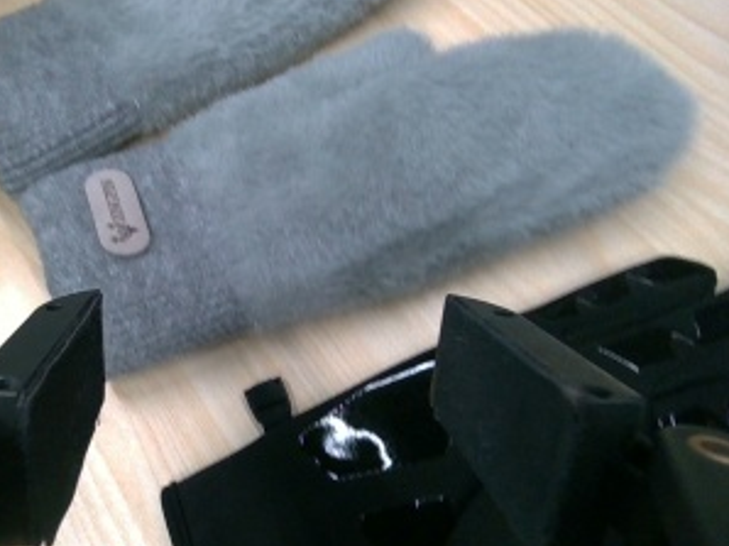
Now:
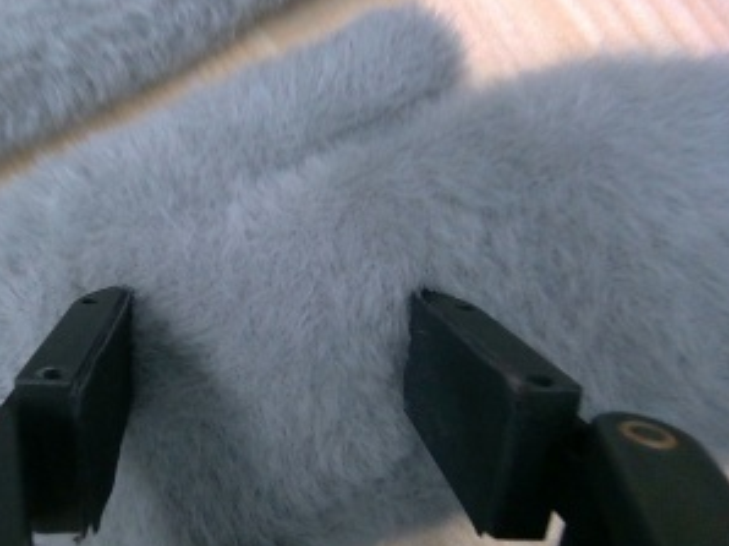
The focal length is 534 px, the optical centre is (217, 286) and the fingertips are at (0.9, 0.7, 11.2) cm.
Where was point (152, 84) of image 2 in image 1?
[267, 71]
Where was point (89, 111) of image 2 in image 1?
[233, 84]
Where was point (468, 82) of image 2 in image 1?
[435, 50]
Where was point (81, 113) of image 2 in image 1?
[230, 86]
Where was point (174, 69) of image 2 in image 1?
[278, 64]
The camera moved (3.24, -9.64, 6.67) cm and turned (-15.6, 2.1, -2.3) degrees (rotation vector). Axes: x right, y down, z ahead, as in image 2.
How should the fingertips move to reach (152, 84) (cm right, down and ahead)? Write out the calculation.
In image 1: (267, 71)
Lens distortion: small
Without the rotation = (267, 71) rotated by (15.6, -2.1, 2.3) degrees = (267, -121)
Parallax in y = -121 - 84 = -205 px
Pixels from centre = -121 - 286 = -407 px
Depth = (focal length × move down - pixels from centre × move ahead) / parallax = (534 × (-9.64) - (-407) × 6.67) / (-205) = (-5147.76 - (-2714.69)) / (-205) = -2433.07 / (-205) = 11.9 cm
Right of the camera = (x - centre x) × depth / focal length = (152 - 217) × 11.9 / 534 = -1.4 cm
Down from the camera = (y - centre y) × depth / focal length = (84 - 286) × 11.9 / 534 = -4.5 cm
Offset = (right, down, depth) - fingertips = (-1.4, -4.5, 11.9) - (0.9, 0.7, 11.2) = (-2.3, -5.2, 0.7) cm
Is that point where the fingertips would close? no
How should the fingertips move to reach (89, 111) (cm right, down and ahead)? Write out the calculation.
In image 1: (233, 84)
Lens distortion: small
Without the rotation = (233, 84) rotated by (15.6, -2.1, 2.3) degrees = (227, -106)
Parallax in y = -106 - 111 = -217 px
Pixels from centre = -106 - 286 = -392 px
Depth = (focal length × move down - pixels from centre × move ahead) / parallax = (534 × (-9.64) - (-392) × 6.67) / (-217) = (-5147.76 - (-2614.64)) / (-217) = -2533.12 / (-217) = 11.7 cm
Right of the camera = (x - centre x) × depth / focal length = (89 - 217) × 11.7 / 534 = -2.8 cm
Down from the camera = (y - centre y) × depth / focal length = (111 - 286) × 11.7 / 534 = -3.8 cm
Offset = (right, down, depth) - fingertips = (-2.8, -3.8, 11.7) - (0.9, 0.7, 11.2) = (-3.7, -4.5, 0.5) cm
Is that point where the fingertips would close? no
